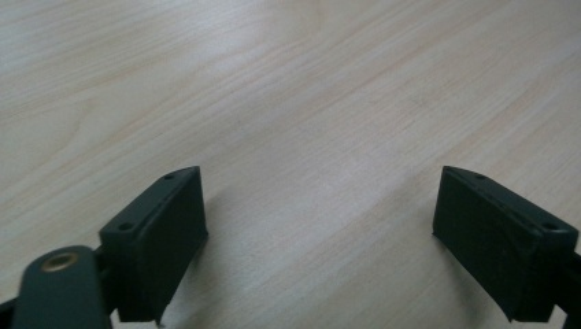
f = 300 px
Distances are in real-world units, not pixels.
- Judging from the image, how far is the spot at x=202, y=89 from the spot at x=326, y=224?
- Roughly 3.4 in.
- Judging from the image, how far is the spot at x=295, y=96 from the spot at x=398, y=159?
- Roughly 2.2 in.
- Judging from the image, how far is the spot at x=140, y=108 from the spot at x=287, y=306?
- Roughly 4.3 in.
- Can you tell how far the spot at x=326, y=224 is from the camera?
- Roughly 4.6 in.
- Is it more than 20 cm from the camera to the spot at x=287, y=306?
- No.
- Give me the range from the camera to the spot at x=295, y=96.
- Roughly 5.6 in.
